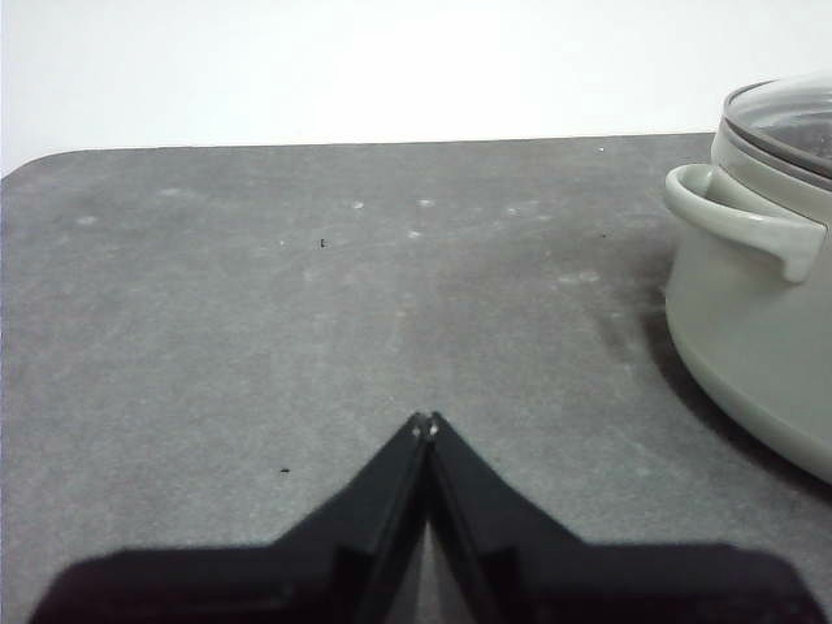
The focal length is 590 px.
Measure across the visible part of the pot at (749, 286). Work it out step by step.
Real span ~ 17.9 cm
Edges: (748, 87), (748, 430)
Span in pixels = 430 - 87 = 343 px
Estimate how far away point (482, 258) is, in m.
0.46
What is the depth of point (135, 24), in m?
0.63
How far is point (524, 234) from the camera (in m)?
0.49
